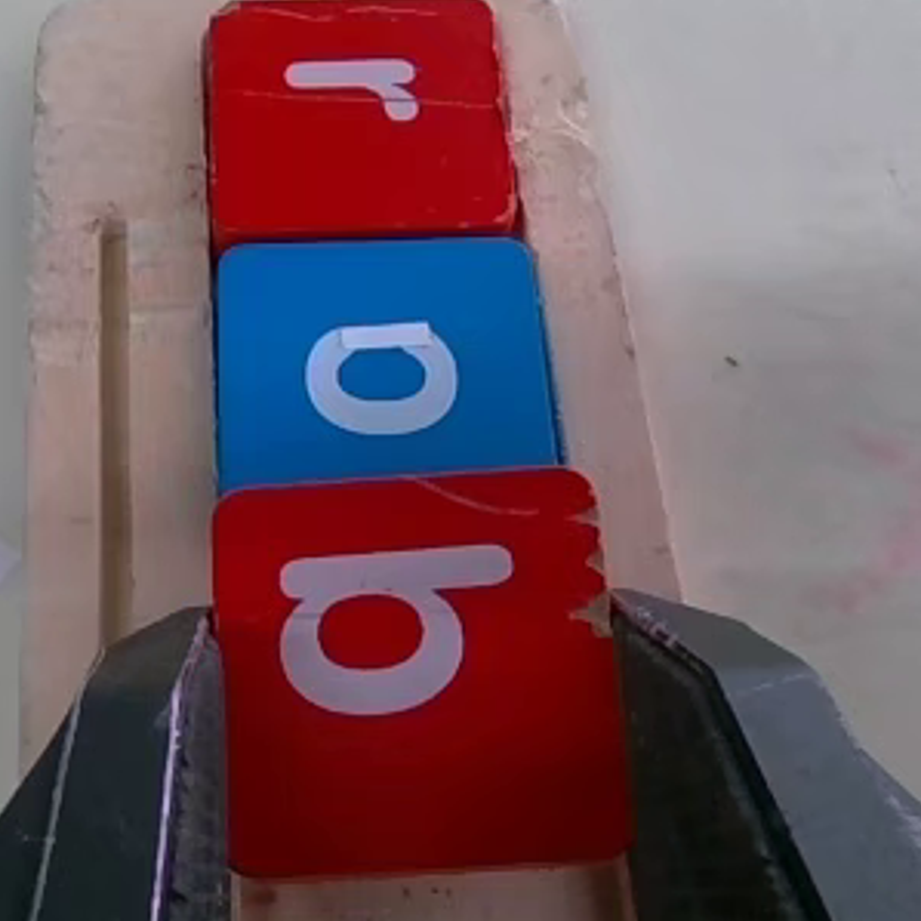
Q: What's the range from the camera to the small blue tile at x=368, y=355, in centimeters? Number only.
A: 11.5
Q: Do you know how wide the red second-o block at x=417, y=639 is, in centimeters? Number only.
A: 3.0
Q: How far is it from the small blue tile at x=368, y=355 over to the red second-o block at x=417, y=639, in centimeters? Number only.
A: 3.2
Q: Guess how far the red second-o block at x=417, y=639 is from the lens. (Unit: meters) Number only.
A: 0.095
